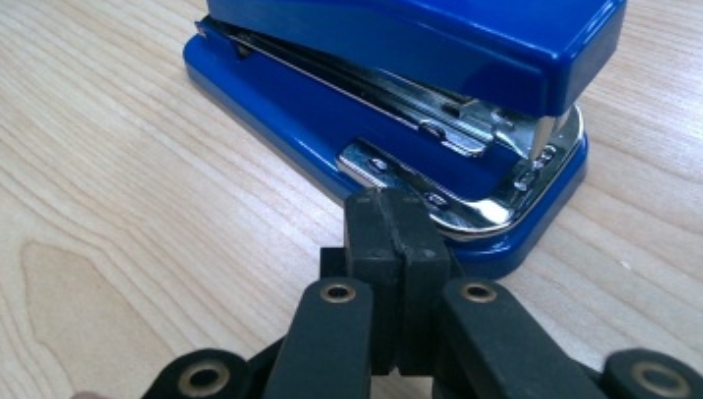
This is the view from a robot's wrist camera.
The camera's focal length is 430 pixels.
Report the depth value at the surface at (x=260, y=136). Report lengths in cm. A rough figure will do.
I'd estimate 14cm.
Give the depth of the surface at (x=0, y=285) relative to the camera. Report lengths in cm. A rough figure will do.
Approximately 12cm.
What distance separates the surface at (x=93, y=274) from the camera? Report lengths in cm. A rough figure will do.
About 12cm from the camera.
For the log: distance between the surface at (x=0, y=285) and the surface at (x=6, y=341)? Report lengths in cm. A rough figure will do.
My estimate is 2cm.
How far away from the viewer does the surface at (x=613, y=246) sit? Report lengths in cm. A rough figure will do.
That's 11cm.
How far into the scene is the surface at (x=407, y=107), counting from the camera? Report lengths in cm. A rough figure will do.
Estimated at 11cm.
